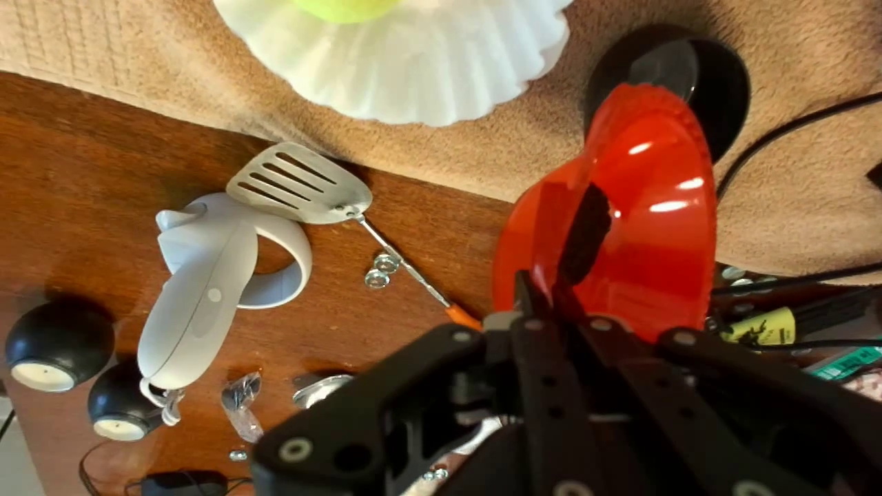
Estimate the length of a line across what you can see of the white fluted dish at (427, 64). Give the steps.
Physical size ≈ 12.8 cm
Opposite edges: (262, 63), (555, 63)
Size in the image = 555 - 262 = 293 px
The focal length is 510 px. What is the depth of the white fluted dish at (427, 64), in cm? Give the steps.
Distance = focal length * physical size / size in the image = 510 * 12.8 / 293 = 22.3 cm
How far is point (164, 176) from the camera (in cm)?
32.8
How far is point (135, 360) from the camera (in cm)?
47.6
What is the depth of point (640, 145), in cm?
19.7
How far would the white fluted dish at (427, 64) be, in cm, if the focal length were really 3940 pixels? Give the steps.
Distance = focal length * physical size / size in the image = 3940 * 12.8 / 293 = 172.1 cm
